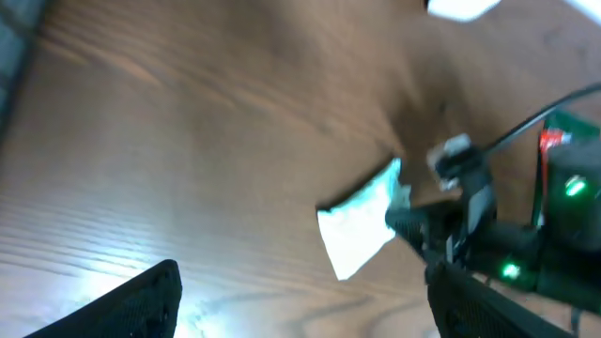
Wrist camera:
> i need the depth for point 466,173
Looking through the camera, point 466,173 is about 10.2 inches away.
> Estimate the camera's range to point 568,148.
Point 568,148 is at a depth of 8.3 inches.
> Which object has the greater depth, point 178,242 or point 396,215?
Of point 178,242 and point 396,215, the more remote from the camera is point 396,215.
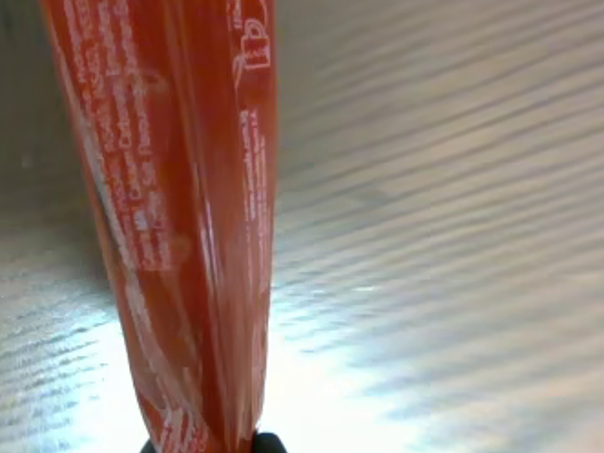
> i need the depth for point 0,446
Looking through the camera, point 0,446 is about 5.4 inches away.
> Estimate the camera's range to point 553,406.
Point 553,406 is at a depth of 7.0 inches.
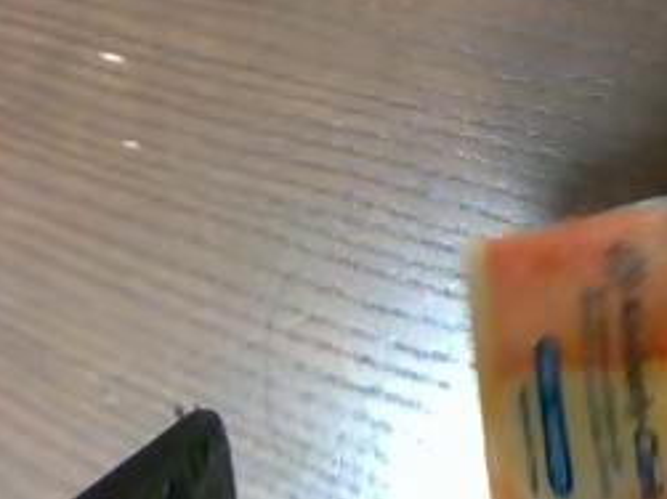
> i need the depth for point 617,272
Looking through the camera, point 617,272 is about 3.2 inches away.
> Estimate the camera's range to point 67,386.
Point 67,386 is at a depth of 7.7 inches.
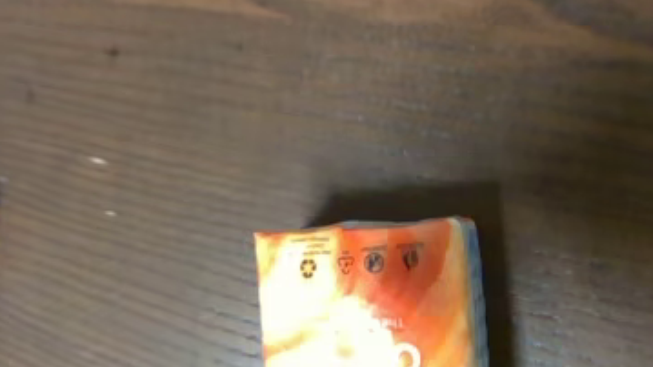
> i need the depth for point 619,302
Looking through the camera, point 619,302 is about 5.3 inches away.
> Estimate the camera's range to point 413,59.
Point 413,59 is at a depth of 6.2 inches.
